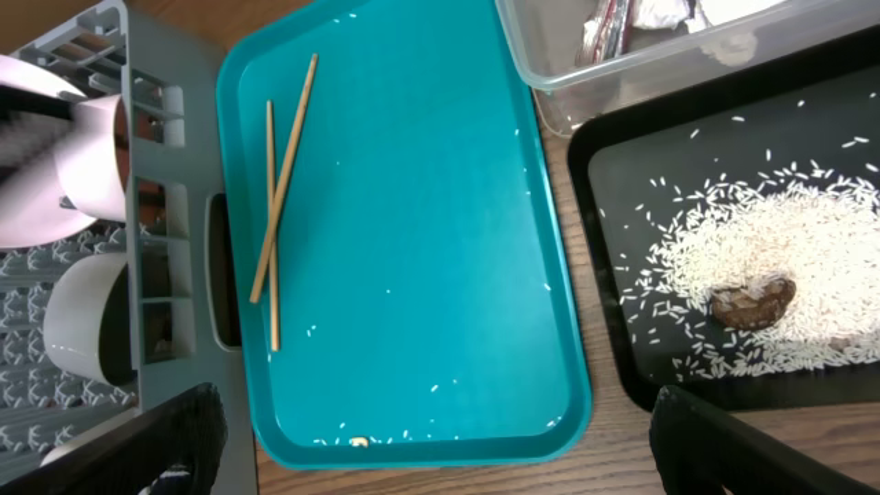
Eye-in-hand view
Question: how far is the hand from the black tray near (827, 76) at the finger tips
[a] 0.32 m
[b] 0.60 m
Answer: [a] 0.32 m

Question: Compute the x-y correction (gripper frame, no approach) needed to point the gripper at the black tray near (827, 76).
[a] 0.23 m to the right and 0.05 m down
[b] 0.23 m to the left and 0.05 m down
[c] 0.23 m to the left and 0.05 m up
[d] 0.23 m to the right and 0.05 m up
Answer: [d] 0.23 m to the right and 0.05 m up

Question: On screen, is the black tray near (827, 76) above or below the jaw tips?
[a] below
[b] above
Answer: [b] above

